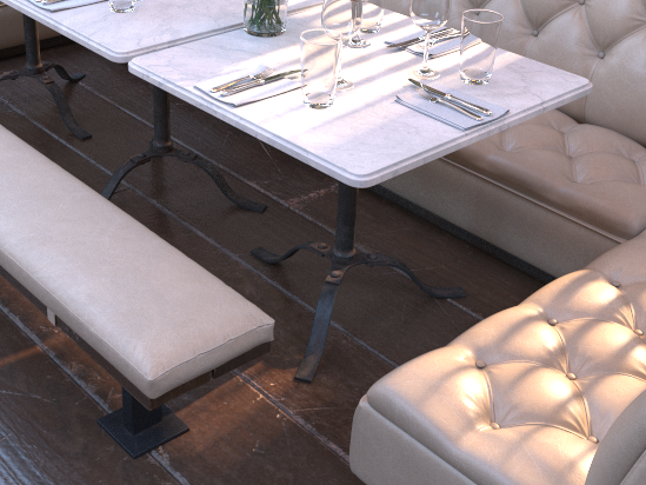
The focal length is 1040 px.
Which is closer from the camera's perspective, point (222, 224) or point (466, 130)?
point (466, 130)

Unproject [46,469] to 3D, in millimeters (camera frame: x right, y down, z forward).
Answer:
(-590, 483, 2219)

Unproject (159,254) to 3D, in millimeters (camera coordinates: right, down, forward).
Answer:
(-352, 27, 2230)

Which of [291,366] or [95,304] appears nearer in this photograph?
[95,304]

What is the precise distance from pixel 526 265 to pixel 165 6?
1.24 meters

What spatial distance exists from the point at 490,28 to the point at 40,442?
1.35 metres

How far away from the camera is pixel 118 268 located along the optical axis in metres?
2.17

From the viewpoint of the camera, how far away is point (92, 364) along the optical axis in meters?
2.53

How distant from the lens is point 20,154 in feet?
8.53

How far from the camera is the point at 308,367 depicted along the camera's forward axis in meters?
2.56

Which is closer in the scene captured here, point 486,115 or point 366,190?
point 486,115

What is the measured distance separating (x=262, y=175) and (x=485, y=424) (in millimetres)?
1608

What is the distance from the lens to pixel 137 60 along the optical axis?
96.6 inches

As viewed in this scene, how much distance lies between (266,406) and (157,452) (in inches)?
11.3

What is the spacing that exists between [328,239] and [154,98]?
2.23 feet

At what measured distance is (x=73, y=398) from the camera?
2419 millimetres

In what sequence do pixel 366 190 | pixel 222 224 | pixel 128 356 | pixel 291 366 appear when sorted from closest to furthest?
1. pixel 128 356
2. pixel 291 366
3. pixel 222 224
4. pixel 366 190

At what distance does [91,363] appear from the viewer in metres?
2.53

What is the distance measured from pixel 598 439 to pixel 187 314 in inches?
31.7

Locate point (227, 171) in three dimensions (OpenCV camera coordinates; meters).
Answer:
(-0.32, -0.24, 3.45)

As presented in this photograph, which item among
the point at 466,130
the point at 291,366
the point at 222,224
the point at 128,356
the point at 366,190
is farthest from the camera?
the point at 366,190

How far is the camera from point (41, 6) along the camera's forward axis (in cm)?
275

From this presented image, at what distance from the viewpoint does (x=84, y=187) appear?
247 cm
